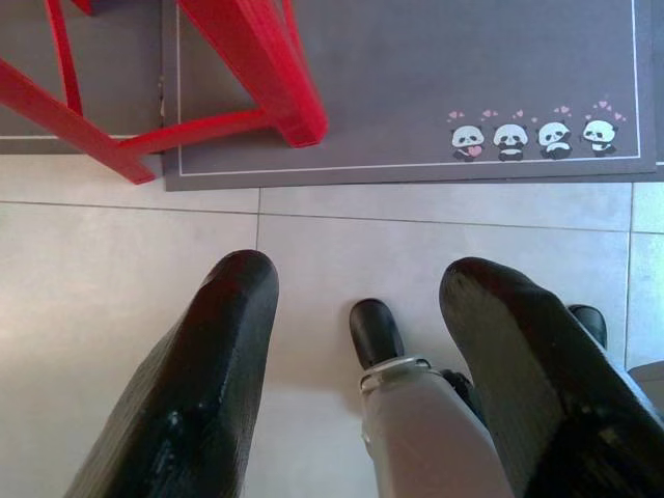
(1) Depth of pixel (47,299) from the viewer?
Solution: 69.1 cm
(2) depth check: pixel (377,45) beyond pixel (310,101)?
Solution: Yep
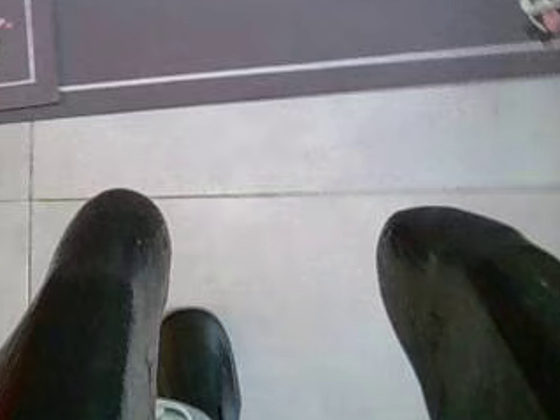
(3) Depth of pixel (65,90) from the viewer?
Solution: 65.7 cm
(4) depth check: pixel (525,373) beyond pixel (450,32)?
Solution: Nope
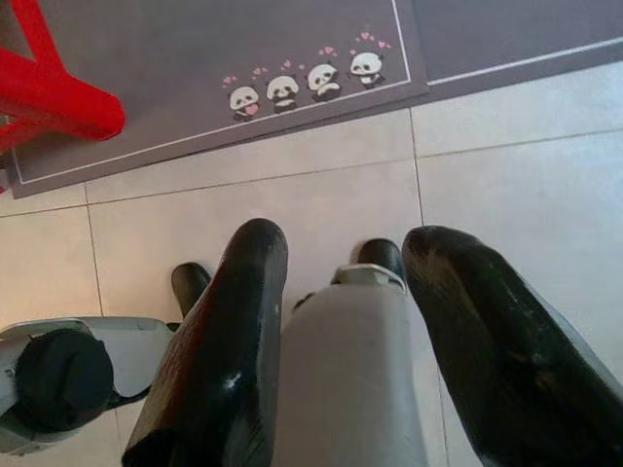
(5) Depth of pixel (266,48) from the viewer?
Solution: 61.7 cm
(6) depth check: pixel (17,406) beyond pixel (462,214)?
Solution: Nope
